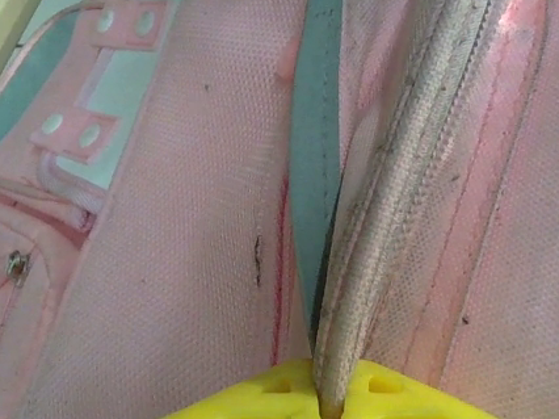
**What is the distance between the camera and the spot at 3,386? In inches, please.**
7.7

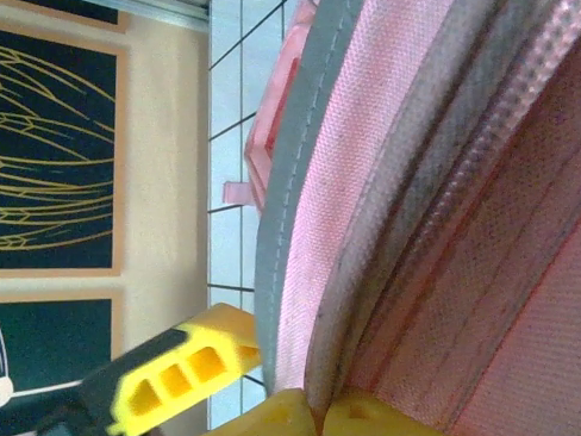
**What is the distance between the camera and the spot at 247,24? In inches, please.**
22.5

